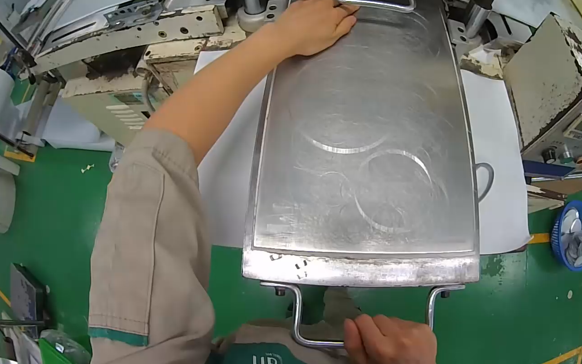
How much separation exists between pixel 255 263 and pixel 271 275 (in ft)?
0.065

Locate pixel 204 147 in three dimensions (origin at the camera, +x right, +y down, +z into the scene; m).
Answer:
(-0.075, -0.029, 0.232)

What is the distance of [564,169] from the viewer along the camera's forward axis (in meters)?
0.345

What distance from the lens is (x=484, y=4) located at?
288mm

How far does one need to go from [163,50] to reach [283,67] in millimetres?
276

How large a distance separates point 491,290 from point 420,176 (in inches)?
52.98

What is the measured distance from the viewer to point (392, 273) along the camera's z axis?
0.853 feet

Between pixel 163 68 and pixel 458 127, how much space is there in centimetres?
51.0

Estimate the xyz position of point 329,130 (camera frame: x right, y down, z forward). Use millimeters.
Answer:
(42, -56, 300)

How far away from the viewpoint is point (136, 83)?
54.7 cm

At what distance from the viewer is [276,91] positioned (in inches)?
12.59

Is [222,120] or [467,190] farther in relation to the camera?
[467,190]

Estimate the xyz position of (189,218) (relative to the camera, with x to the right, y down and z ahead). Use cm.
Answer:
(-7.5, 2.7, 19.5)

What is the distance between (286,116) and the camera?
309 millimetres

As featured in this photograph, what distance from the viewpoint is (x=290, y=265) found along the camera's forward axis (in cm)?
27.3

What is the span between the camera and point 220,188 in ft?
1.151

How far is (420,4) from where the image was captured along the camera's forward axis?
353 millimetres

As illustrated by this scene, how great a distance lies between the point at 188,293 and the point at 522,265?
1652 mm

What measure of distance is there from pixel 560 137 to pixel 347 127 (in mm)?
332
